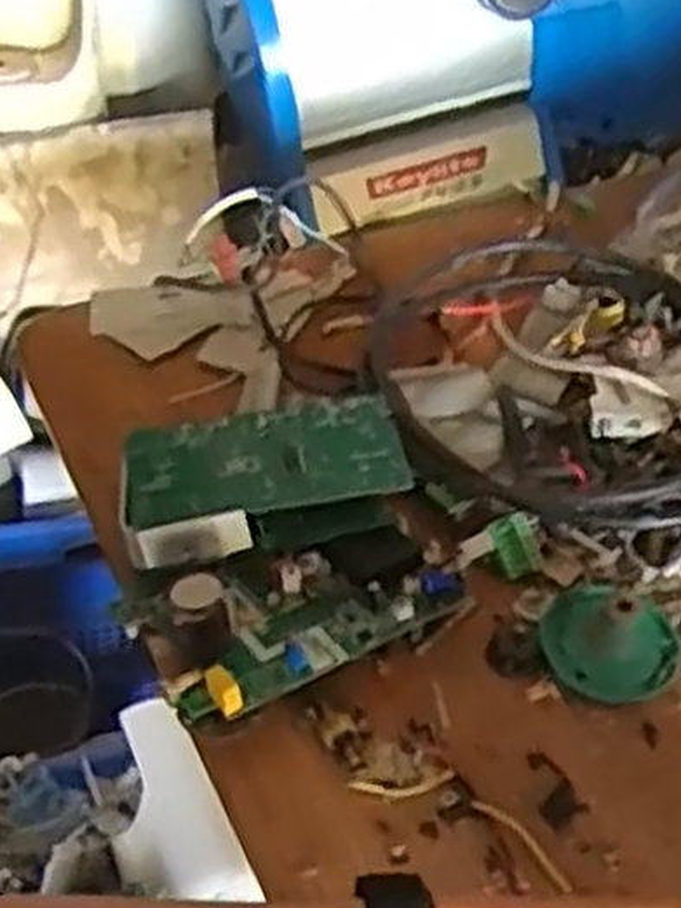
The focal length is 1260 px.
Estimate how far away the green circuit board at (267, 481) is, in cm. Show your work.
Edges: (120, 505), (407, 456)
Actual size ≈ 15.8 cm
Size in the image = √((407 - 120)² + (505 - 456)²) = 291 px
Depth = focal length · actual size / size in the image = 1260 · 15.8 / 291 = 68.4 cm
